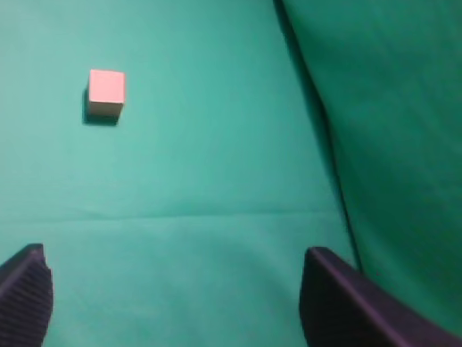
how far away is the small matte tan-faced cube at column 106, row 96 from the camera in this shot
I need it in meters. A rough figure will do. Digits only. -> 0.38
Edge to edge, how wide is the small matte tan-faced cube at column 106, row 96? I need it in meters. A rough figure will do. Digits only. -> 0.03
